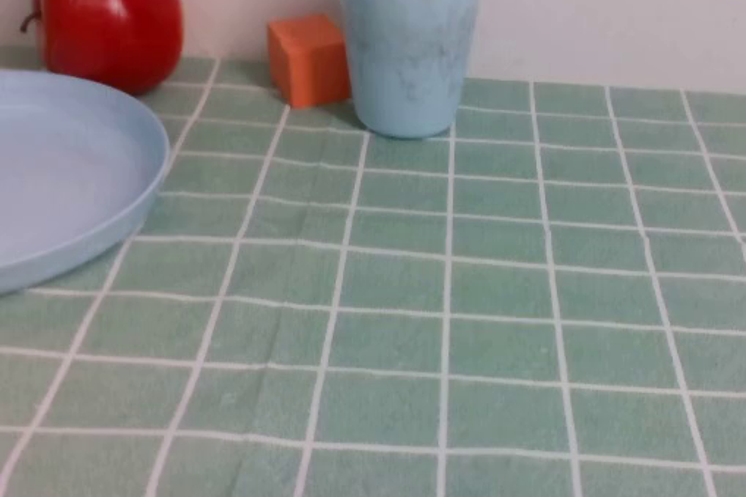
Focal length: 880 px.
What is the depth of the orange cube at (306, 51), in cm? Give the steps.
Physical size: about 5.1 cm
Endpoints: (301, 18), (314, 105)
Size in pixels = sqrt((314 - 301)^2 + (105 - 18)^2) = 88 px
Depth = focal length * physical size / size in pixels = 880 * 5.1 / 88 = 51.0 cm
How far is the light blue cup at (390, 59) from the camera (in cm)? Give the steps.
Physical size: about 6.4 cm
Endpoints: (349, 59), (466, 59)
Size in pixels = 466 - 349 = 117 px
Depth = focal length * physical size / size in pixels = 880 * 6.4 / 117 = 48.1 cm
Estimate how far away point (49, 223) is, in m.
0.407
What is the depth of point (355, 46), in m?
0.472
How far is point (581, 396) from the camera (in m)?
0.348
